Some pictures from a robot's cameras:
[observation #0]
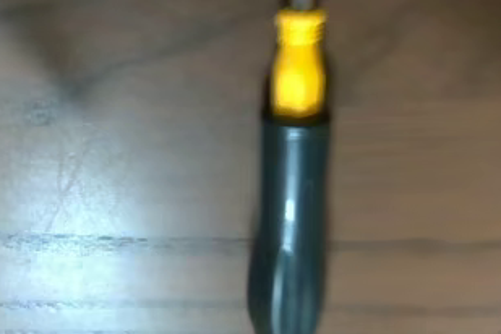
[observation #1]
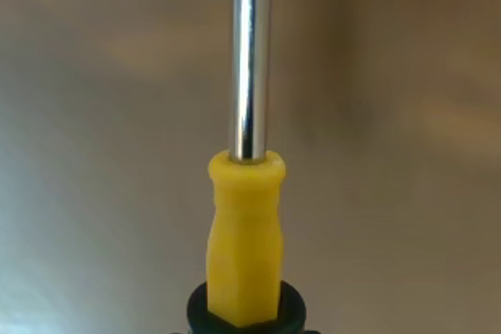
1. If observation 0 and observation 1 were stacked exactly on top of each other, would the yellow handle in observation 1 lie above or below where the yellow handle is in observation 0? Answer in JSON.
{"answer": "below"}
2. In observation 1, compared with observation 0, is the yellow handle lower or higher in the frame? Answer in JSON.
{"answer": "lower"}
